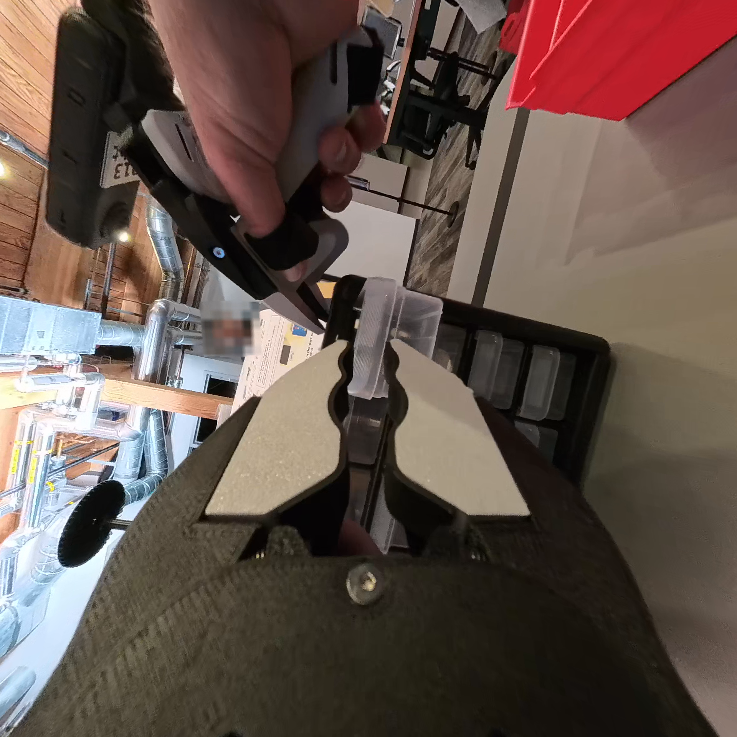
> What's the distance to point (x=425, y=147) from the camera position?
253.6 cm
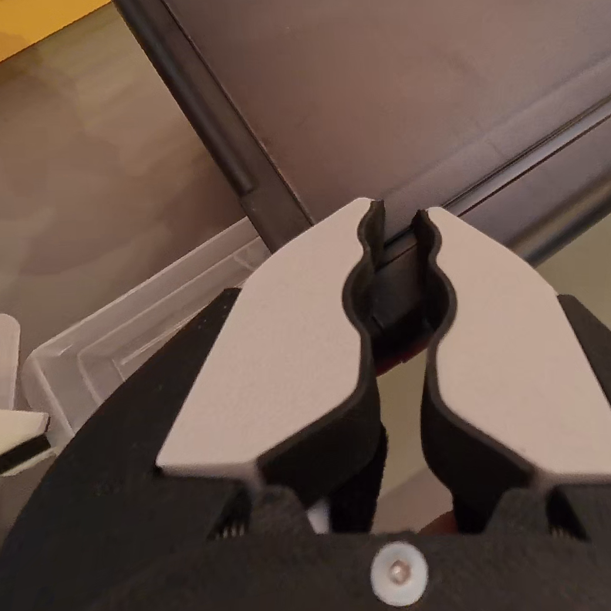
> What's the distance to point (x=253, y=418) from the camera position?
7.5 cm
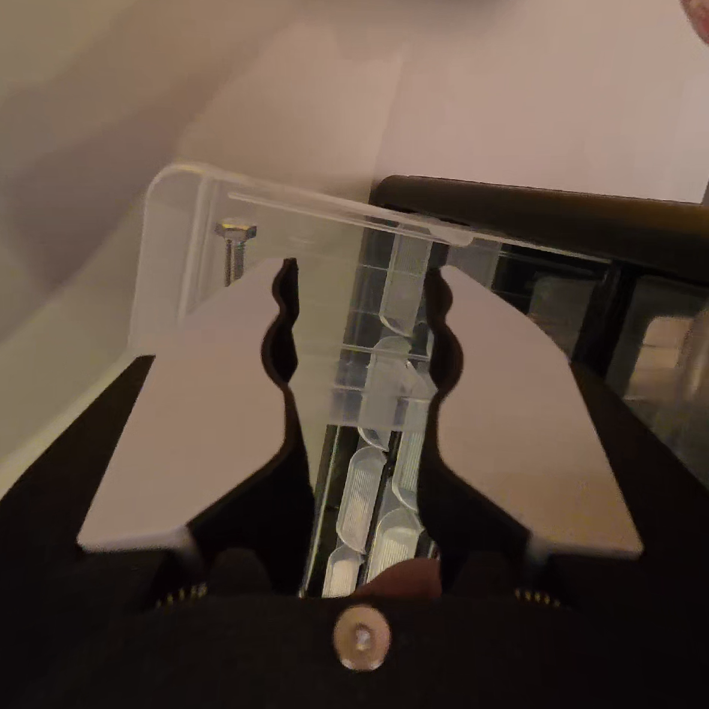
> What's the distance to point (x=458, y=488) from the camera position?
7.1 cm
